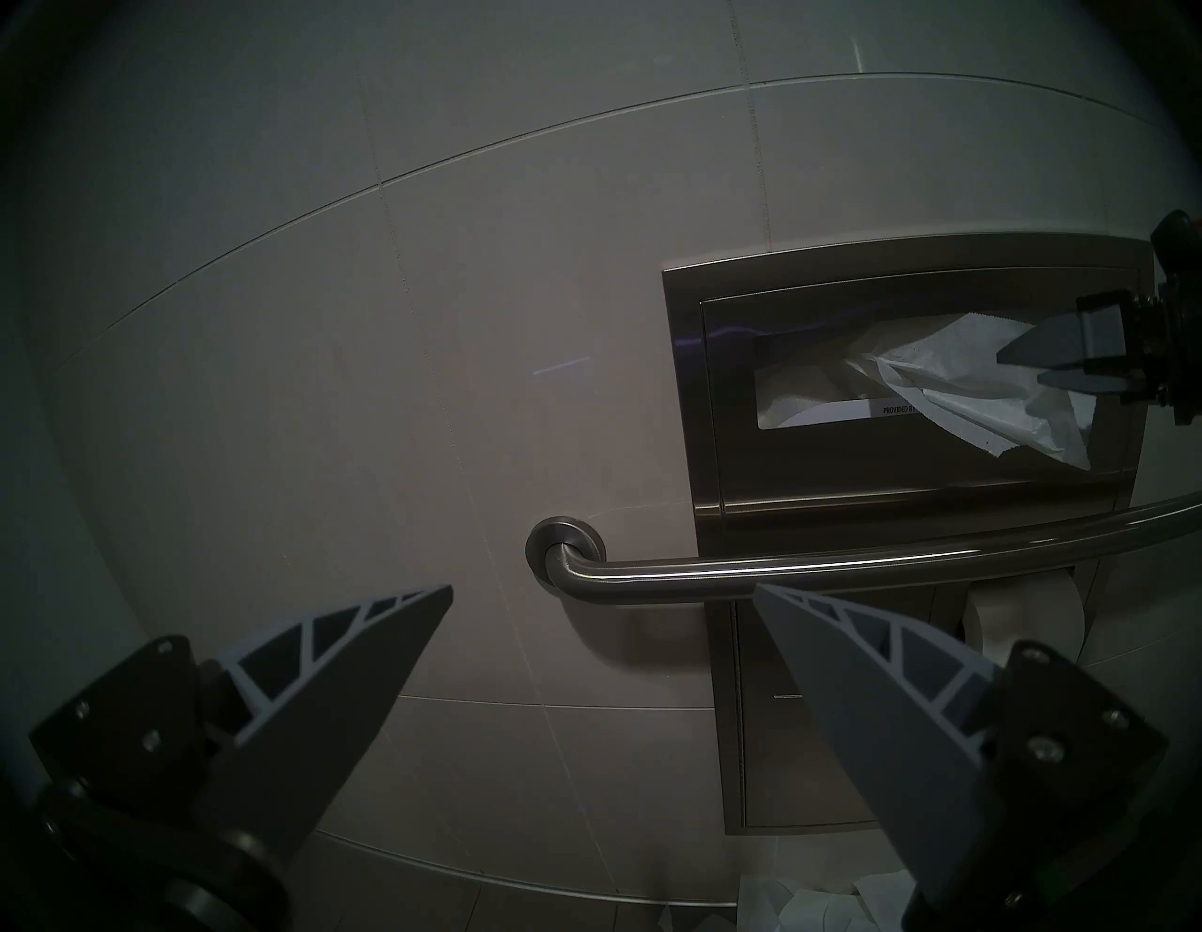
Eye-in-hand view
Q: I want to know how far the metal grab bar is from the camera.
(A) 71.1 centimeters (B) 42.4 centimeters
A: (B) 42.4 centimeters
